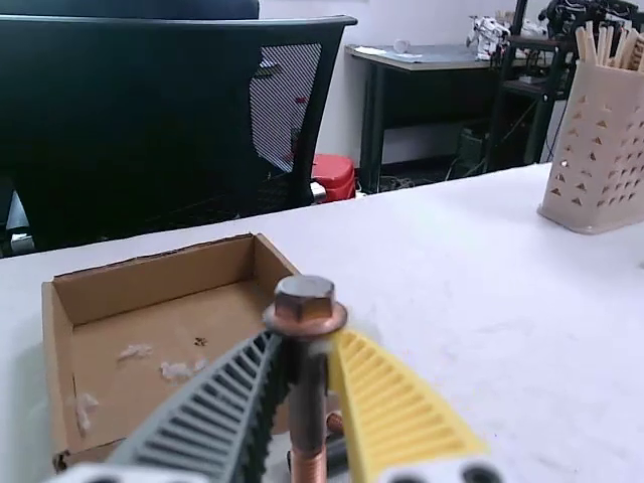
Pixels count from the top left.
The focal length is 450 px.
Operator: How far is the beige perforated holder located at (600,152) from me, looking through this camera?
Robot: 46.5 cm.
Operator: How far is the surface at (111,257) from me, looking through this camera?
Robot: 43.9 cm.
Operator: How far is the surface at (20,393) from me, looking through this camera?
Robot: 28.6 cm.
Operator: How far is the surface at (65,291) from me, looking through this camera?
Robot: 32.4 cm.
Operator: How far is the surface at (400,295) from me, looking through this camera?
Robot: 37.4 cm.
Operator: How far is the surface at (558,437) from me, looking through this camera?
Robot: 25.3 cm.
